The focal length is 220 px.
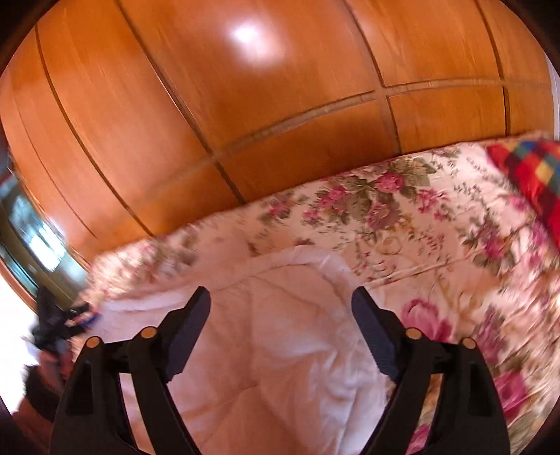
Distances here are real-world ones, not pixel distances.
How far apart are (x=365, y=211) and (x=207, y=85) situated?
398 millimetres

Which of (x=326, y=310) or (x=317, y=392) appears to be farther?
(x=326, y=310)

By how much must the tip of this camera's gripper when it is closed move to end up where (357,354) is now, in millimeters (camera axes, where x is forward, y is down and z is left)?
(47, 81, -77)

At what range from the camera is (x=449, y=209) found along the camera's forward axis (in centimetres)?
23.7

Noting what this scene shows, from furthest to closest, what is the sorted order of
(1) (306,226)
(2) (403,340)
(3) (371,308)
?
(1) (306,226)
(3) (371,308)
(2) (403,340)

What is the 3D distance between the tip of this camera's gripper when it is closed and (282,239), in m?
0.23

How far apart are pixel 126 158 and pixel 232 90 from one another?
1.191ft

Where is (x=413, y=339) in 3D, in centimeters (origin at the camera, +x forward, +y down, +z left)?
(6.4, 4.1, -5.3)

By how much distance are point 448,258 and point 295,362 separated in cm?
21.1

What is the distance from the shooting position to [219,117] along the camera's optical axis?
40.5cm

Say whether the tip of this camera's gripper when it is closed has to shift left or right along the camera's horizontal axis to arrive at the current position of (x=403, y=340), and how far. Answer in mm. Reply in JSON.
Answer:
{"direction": "right", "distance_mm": 48}

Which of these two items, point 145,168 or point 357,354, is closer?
point 357,354

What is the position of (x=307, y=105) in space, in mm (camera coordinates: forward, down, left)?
(374, -259, -58)

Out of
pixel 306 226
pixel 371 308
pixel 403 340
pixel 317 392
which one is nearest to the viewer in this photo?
pixel 403 340

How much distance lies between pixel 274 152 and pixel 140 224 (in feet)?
1.70

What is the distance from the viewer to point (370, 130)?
0.39 meters

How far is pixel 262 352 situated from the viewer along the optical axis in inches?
8.64

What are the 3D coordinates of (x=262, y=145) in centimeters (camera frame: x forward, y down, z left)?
(44.3, -19.4, 3.4)

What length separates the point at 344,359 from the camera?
17.8 cm

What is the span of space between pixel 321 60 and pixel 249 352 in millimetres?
496

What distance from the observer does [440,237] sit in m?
0.22

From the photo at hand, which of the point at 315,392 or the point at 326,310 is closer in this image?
the point at 315,392

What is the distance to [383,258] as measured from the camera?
243mm

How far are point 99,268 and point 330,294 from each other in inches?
36.69

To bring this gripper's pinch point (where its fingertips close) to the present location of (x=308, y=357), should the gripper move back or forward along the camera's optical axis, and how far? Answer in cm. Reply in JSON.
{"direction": "forward", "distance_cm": 6.6}

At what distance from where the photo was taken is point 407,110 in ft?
1.12

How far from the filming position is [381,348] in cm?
7.3
